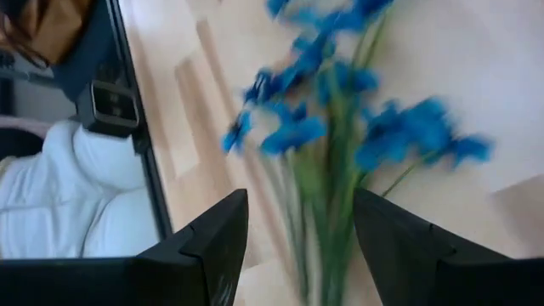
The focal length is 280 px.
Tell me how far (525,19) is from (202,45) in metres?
0.248

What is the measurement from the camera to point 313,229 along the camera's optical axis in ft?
0.626

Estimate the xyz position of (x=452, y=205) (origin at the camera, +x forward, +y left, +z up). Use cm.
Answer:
(15.4, -10.0, -2.9)

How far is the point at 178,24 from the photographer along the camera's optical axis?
30.1 cm

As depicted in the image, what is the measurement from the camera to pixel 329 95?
191 mm

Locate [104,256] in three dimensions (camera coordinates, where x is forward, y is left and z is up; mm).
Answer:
(499, 315, -186)

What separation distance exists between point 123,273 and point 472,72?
0.191 metres

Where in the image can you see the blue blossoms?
(297, 134)

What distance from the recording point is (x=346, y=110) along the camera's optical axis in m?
0.185

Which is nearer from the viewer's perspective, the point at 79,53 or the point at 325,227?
the point at 325,227

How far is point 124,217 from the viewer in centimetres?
51.9

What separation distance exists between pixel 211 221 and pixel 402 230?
0.050m

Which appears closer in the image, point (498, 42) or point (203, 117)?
point (498, 42)

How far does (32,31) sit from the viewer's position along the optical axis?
98.3 cm

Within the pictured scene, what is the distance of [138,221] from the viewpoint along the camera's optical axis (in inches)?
20.07

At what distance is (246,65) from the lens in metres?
0.243

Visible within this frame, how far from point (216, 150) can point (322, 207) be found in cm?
11.4

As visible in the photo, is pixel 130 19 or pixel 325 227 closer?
pixel 325 227
